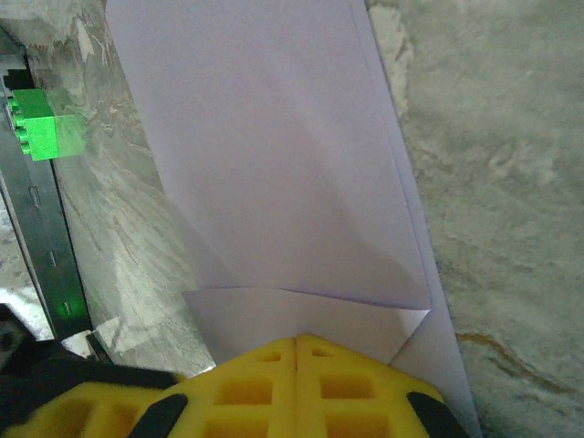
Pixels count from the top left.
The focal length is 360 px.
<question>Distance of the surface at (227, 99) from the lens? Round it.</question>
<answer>Around 4 inches.</answer>
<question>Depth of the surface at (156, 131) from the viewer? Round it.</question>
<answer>Around 5 inches.</answer>
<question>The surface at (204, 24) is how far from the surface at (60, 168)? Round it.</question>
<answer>Around 12 inches.</answer>
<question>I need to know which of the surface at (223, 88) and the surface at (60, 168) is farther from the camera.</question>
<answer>The surface at (60, 168).</answer>
